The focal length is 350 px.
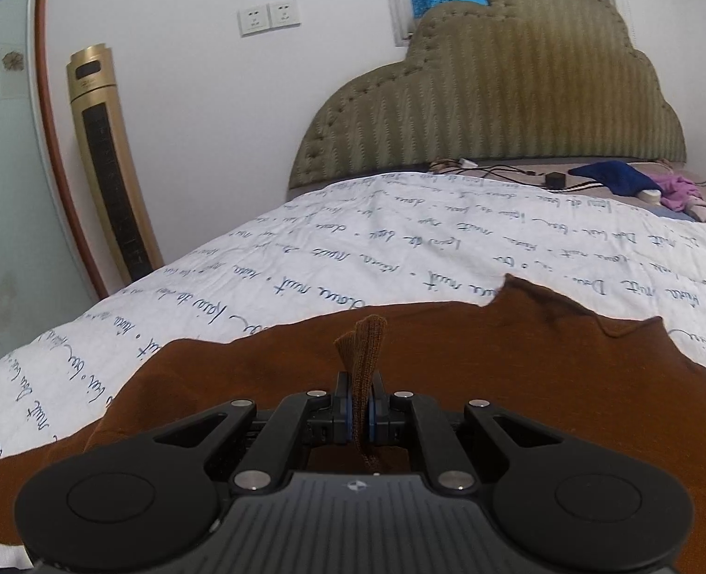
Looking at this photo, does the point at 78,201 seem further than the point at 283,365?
Yes

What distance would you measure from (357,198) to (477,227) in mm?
212

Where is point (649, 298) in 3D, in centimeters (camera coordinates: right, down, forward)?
(29.3, 0.9, 25.0)

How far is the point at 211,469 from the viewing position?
6.0 centimetres

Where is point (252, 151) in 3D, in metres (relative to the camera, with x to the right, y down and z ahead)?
(-0.289, -0.388, 0.913)

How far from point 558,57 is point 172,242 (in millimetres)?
1458

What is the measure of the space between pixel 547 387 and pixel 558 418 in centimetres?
2.6

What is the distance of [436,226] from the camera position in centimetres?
41.3

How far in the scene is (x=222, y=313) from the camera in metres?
0.309

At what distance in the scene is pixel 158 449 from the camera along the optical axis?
2.30 inches

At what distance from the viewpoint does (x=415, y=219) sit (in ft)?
1.425

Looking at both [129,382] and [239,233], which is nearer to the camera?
[129,382]

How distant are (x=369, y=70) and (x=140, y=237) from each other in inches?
30.48

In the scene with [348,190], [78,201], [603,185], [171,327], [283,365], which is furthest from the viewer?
[78,201]

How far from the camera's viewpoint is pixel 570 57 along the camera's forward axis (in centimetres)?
86.9

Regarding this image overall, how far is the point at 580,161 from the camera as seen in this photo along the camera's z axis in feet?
3.412

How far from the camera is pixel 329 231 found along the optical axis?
42.8 cm

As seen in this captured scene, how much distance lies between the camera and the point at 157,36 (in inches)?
26.57

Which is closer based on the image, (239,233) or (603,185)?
(239,233)

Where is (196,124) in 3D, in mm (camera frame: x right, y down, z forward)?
(-443, -464, 837)

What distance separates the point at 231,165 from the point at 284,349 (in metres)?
0.827

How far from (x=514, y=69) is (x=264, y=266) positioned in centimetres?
105.6

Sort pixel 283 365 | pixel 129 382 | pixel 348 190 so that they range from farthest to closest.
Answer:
pixel 348 190, pixel 283 365, pixel 129 382
